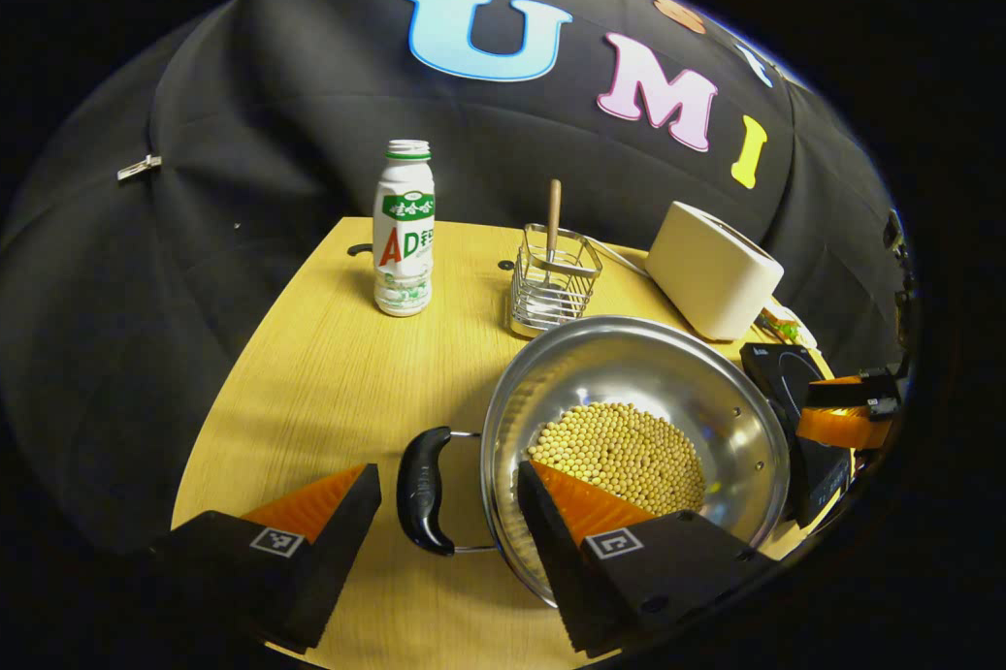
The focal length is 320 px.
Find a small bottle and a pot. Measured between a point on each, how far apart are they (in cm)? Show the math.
Small bottle: pixel (405, 183), depth ~ 23.0 cm
Pot: pixel (603, 358), depth ~ 24.5 cm
Difference across the image ~ 23.2 cm
Depth difference = 24.5 - 23.0 = 1.5 cm
Distance = sqrt(difference across the image**2 + depth difference**2) = sqrt(23.2**2 + 1.5**2) = 23.2 cm
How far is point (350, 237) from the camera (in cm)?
46.5
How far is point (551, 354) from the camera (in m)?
0.219
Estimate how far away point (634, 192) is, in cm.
60.6
